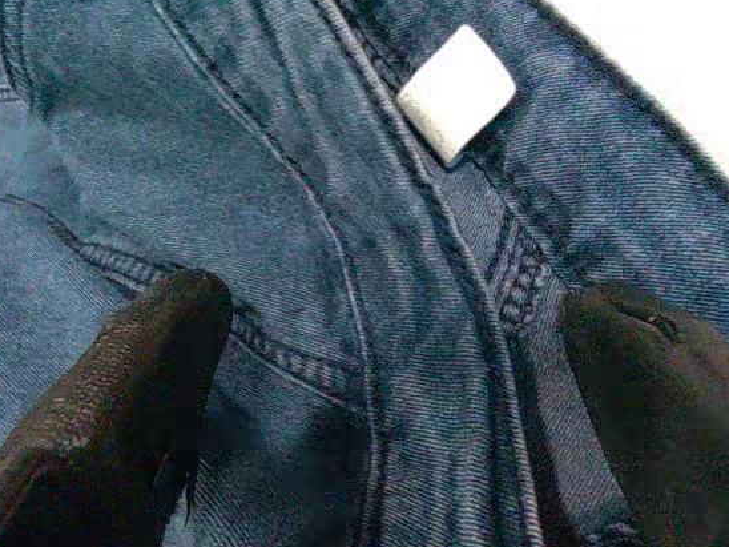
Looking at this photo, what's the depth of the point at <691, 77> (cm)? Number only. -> 10.6
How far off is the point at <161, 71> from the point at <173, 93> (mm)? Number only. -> 5
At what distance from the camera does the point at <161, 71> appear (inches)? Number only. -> 4.6
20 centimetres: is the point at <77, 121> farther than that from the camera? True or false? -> false
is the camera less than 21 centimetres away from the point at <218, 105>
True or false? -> true
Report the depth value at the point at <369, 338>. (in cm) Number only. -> 11.1
